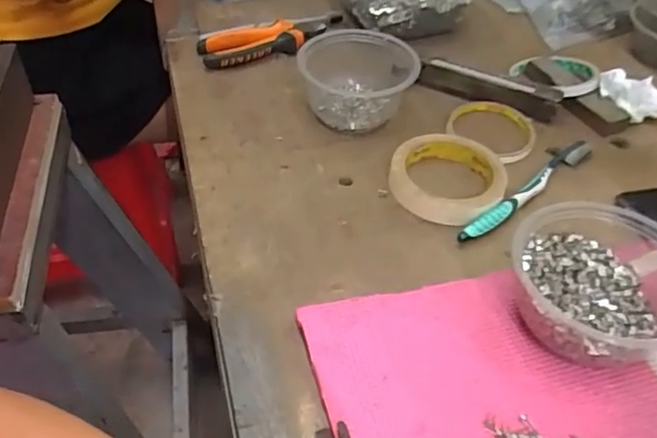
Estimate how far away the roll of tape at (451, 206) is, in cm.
53.1
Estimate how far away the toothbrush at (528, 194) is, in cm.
52.2
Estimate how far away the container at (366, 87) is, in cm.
60.8
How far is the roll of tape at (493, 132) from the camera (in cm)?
59.1
